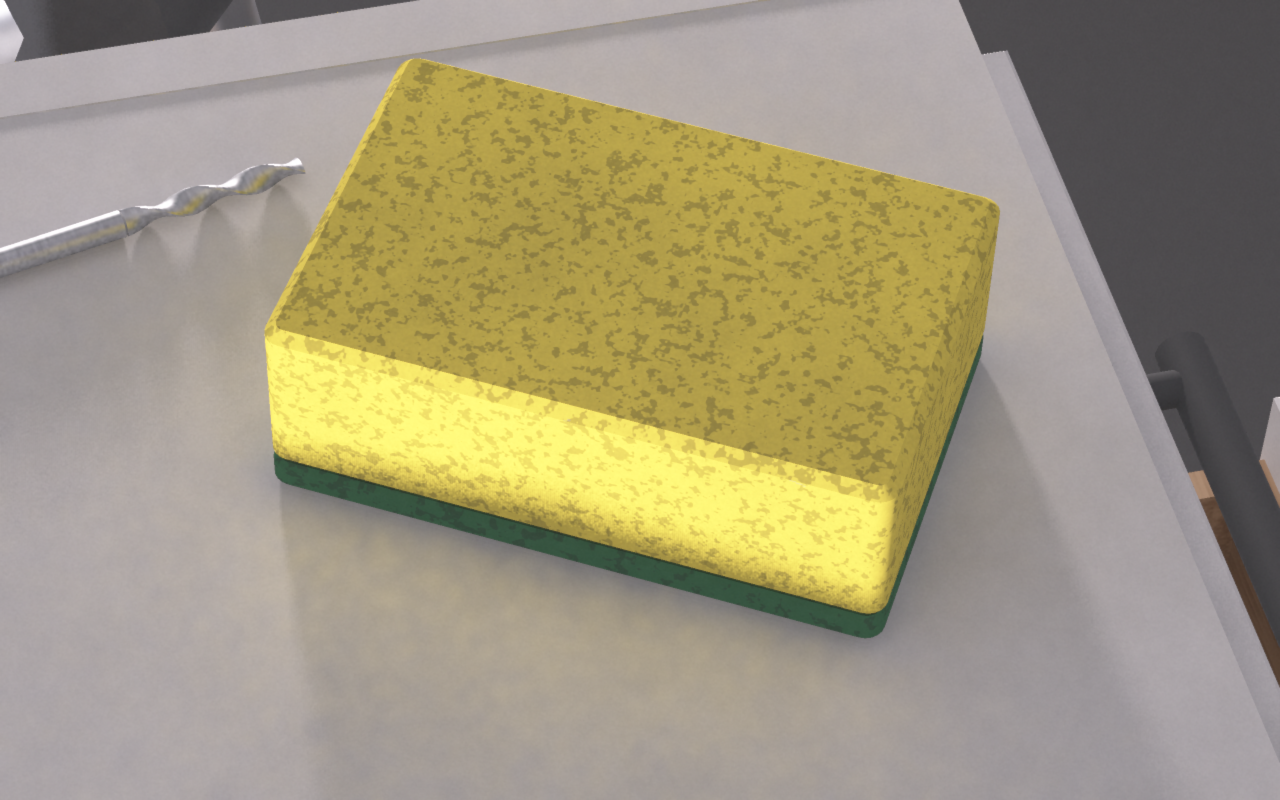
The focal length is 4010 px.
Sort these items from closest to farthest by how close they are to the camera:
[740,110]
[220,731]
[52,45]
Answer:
[220,731] → [740,110] → [52,45]

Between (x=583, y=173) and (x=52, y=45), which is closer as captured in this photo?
(x=583, y=173)

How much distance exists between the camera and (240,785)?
0.665 m

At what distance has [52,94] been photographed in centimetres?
76.7

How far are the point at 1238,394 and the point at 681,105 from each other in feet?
5.292

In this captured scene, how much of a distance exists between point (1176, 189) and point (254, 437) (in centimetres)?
178.8

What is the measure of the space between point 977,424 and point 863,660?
0.058 m

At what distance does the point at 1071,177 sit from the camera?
2456mm

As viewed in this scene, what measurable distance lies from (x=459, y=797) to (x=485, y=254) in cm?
9.4

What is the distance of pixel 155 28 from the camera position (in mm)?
897

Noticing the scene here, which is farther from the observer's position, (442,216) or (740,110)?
(740,110)

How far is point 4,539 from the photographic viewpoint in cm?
69.7

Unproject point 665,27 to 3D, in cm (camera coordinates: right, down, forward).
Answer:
(0.5, -7.3, 78.4)

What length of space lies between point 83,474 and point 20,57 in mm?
240

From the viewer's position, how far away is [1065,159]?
246.6 cm

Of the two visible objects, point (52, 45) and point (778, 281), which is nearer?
point (778, 281)

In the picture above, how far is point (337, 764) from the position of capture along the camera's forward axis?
0.668m

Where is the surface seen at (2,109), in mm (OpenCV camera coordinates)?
(-122, -55, 764)

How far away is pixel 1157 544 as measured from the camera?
70.2 centimetres

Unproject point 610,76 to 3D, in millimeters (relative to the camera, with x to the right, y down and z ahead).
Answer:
(-6, -63, 774)

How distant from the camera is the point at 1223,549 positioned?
93.9cm

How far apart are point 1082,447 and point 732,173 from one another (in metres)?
0.080

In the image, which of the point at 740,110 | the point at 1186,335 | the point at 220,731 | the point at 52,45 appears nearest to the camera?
the point at 220,731
